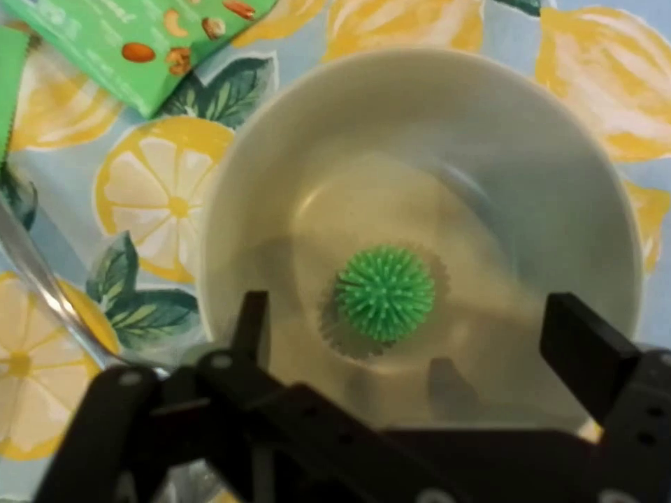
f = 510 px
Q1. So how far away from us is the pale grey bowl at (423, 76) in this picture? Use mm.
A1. About 184 mm.

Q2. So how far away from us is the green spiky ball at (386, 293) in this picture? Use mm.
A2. About 198 mm.

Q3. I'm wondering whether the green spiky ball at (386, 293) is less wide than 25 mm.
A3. No.

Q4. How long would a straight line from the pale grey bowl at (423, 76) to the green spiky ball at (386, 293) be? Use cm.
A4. About 8.1 cm.

